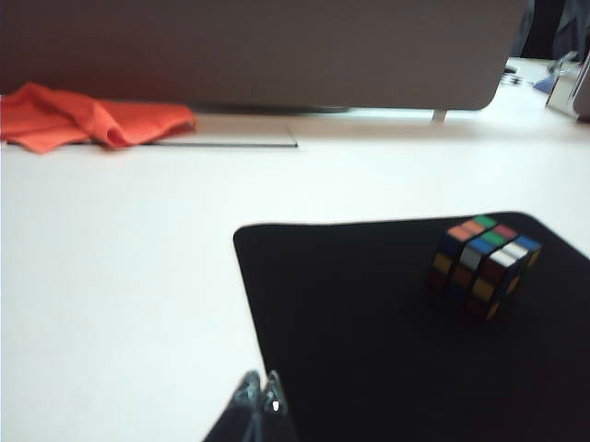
Input: Please tell me whether the point at (169, 80) or the point at (8, 145) is farther from the camera.
Output: The point at (169, 80) lies farther out.
Input: Is the point at (331, 259) nearer to the point the photo was taken from than the point at (178, 141)?
Output: yep
Input: Estimate the distance that separates the point at (331, 259) and the point at (169, 80).
Output: Somewhere around 42.9 centimetres.
Input: From this vantage point, how far off is the point at (565, 310)?
Output: Depth: 36.6 centimetres.
Input: Tell me which of the point at (458, 193) and the point at (558, 301) is more distant from the lens.
Output: I think the point at (458, 193).
Input: How far apart, point to point, are the point at (565, 310) and the point at (458, 193)?
Output: Looks like 21.8 centimetres.
